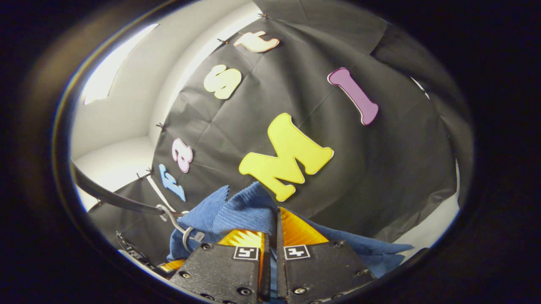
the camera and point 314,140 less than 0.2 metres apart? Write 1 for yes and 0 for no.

0

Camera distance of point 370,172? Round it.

The camera is 49 centimetres from point 370,172.

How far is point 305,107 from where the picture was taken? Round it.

Depth: 50 centimetres.

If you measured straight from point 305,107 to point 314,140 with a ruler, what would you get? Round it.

Just about 16 centimetres.

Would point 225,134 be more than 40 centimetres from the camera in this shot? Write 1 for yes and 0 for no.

1

